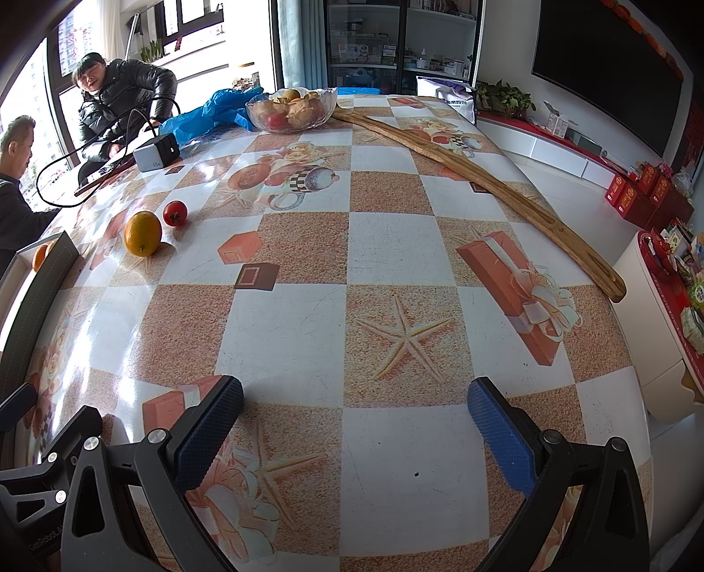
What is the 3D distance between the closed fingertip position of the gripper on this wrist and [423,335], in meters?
0.038

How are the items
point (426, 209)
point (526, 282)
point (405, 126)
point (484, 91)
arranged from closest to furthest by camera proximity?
point (526, 282), point (426, 209), point (405, 126), point (484, 91)

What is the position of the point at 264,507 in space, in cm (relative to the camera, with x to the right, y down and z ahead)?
(-3.6, 8.3, 8.1)

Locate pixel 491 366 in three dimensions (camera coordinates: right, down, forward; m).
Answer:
(0.067, 0.032, 0.119)

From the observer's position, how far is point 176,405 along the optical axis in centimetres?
10.4

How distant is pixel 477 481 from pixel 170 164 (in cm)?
43.6

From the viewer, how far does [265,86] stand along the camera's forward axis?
3.323 feet

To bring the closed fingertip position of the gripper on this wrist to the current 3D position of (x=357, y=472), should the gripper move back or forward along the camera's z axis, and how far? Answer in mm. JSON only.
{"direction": "back", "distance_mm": 36}

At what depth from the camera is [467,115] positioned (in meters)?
1.176

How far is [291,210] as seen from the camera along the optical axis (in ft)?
0.616

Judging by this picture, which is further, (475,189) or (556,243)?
(475,189)

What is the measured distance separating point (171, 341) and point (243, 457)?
76mm

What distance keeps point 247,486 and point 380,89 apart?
1903mm

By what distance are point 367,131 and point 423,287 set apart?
255 millimetres

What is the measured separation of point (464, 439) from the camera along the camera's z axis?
0.099 m

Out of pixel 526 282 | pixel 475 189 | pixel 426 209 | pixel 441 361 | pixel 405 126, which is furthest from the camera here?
pixel 405 126

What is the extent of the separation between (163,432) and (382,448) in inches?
3.23

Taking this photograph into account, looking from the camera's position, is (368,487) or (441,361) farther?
(441,361)

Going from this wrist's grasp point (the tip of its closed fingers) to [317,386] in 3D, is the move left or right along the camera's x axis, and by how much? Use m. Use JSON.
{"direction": "left", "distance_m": 0.018}

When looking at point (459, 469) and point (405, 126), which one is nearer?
point (459, 469)

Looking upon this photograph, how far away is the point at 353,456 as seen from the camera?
97mm

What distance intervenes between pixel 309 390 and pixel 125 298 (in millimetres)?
150

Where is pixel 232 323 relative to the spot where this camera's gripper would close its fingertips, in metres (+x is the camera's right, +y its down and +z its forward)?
(-0.066, -0.025, 0.003)

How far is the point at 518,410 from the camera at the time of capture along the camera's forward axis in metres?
0.078

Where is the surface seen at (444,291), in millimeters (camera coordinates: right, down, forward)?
(49, -5, 145)

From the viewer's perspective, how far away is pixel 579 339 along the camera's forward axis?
0.123m

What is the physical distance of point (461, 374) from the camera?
0.385ft
